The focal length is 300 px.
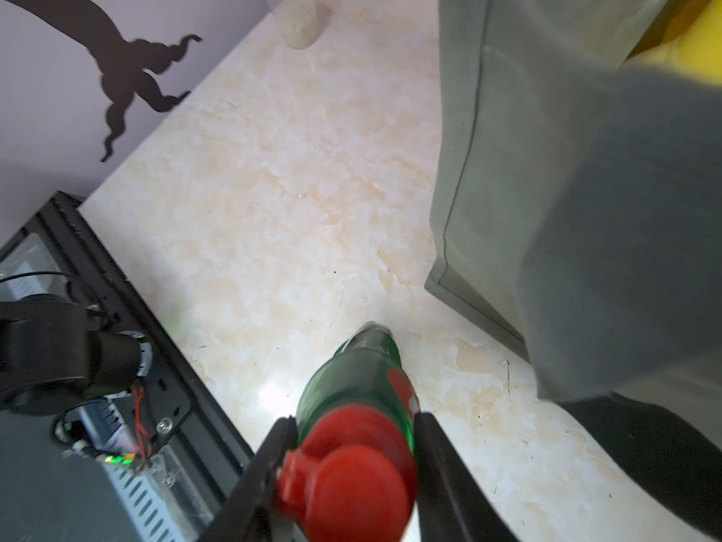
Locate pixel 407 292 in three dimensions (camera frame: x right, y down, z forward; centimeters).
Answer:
(5.0, 2.2, 33.6)

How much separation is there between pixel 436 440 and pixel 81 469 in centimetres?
46.1

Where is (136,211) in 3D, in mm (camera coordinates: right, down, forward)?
(-329, -82, 436)

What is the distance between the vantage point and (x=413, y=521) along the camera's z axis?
252mm

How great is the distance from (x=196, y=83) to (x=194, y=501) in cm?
59.0

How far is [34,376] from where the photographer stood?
235 mm

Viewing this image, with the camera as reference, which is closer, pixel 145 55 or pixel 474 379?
pixel 474 379

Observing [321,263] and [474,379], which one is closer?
[474,379]

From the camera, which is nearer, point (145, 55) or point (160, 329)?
point (160, 329)

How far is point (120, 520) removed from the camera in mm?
324

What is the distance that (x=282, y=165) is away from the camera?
40.9cm

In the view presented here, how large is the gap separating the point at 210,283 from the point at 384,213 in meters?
0.23

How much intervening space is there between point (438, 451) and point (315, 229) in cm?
32.5

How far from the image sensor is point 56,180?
46.7 cm

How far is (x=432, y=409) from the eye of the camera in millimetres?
303

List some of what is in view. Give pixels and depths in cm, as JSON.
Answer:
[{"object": "red cap", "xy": [347, 479], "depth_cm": 6.3}, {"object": "table", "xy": [262, 211], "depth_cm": 39.7}]

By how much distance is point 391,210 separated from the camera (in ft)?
1.20

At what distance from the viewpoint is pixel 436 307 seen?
327 millimetres
